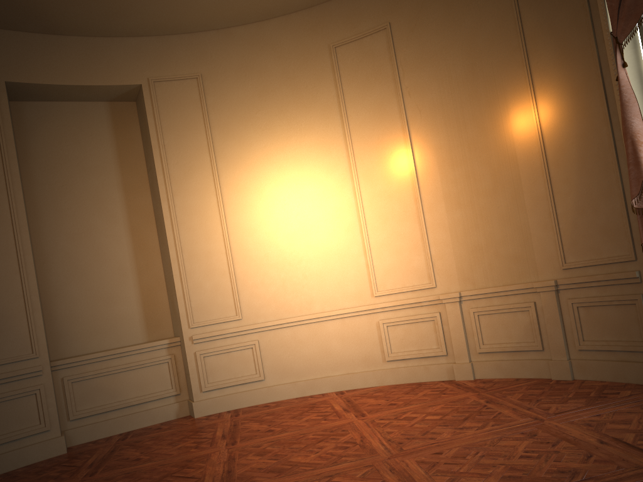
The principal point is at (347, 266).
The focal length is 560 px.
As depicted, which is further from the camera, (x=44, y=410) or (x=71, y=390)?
(x=71, y=390)

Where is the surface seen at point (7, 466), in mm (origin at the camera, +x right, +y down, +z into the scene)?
(-3094, 1824, 5077)

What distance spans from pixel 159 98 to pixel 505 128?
3759 millimetres

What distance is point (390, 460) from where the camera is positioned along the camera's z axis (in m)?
3.58

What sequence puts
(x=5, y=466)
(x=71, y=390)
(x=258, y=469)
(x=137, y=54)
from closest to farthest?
(x=258, y=469)
(x=5, y=466)
(x=71, y=390)
(x=137, y=54)

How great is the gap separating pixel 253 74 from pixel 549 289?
13.0ft

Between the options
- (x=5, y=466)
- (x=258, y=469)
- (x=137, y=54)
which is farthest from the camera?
(x=137, y=54)

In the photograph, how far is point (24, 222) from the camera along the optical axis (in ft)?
18.0

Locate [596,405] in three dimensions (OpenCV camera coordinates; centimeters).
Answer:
(179, 100, 400)

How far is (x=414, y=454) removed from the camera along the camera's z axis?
363cm

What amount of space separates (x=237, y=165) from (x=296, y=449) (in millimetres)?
3395

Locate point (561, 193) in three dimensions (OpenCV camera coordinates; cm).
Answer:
(184, -63, 478)

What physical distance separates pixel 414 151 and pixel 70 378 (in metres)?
4.26

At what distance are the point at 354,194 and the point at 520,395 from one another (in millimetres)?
2728

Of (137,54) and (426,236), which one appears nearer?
(426,236)

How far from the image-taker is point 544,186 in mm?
4912

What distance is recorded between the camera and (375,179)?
237 inches

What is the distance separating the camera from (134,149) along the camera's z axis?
6.58 metres

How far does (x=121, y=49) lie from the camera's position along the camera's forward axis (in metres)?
6.13

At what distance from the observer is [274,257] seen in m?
6.27

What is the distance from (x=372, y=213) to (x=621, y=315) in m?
2.68

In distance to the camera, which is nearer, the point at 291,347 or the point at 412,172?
the point at 412,172

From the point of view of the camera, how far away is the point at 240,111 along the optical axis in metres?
6.32
